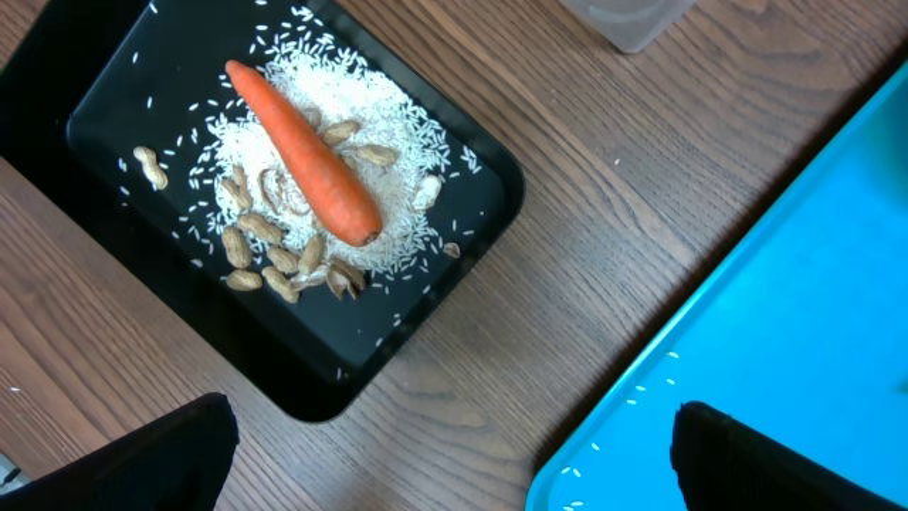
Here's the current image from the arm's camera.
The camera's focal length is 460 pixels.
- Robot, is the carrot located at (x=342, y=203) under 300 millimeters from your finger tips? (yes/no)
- Yes
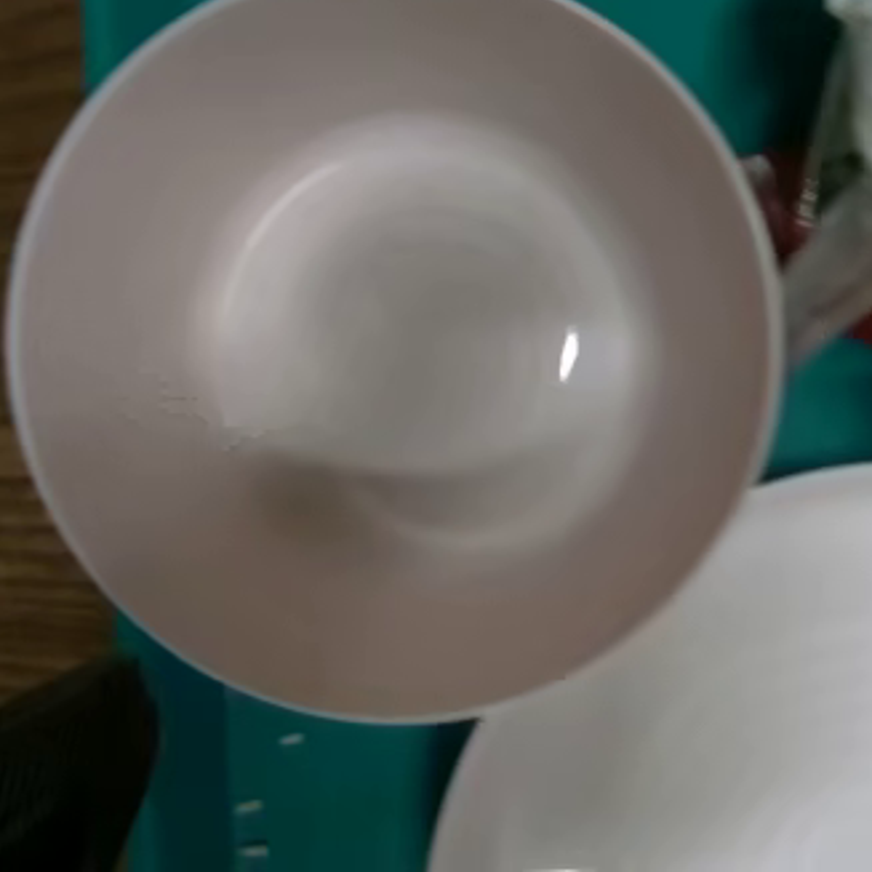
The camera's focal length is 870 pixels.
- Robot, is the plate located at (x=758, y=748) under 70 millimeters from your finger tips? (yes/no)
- No
